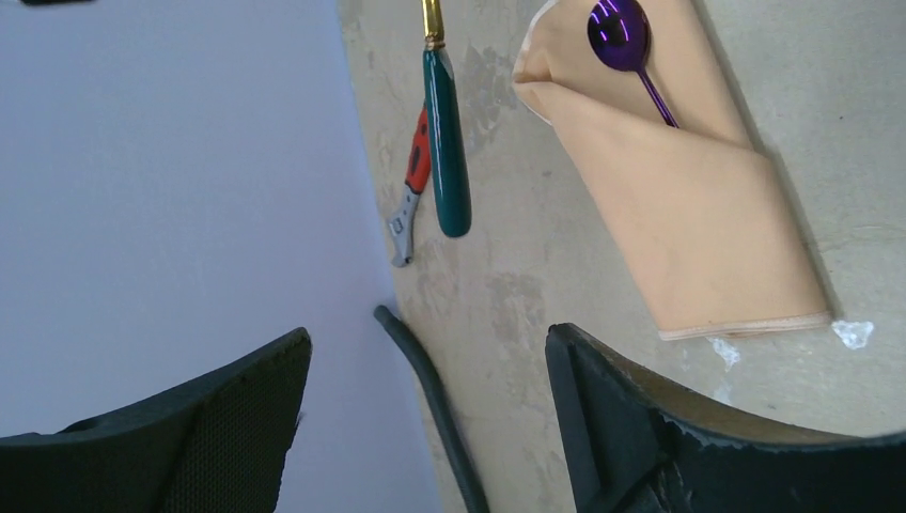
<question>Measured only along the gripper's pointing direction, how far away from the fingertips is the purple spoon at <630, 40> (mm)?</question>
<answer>219 millimetres.</answer>
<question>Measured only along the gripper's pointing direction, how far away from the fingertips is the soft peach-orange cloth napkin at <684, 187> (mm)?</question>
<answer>138 millimetres.</answer>
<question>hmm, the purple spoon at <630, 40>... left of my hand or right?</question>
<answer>Right.</answer>
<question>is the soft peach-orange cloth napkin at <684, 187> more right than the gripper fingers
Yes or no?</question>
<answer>Yes.</answer>
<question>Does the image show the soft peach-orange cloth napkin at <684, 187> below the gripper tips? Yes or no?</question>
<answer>No.</answer>
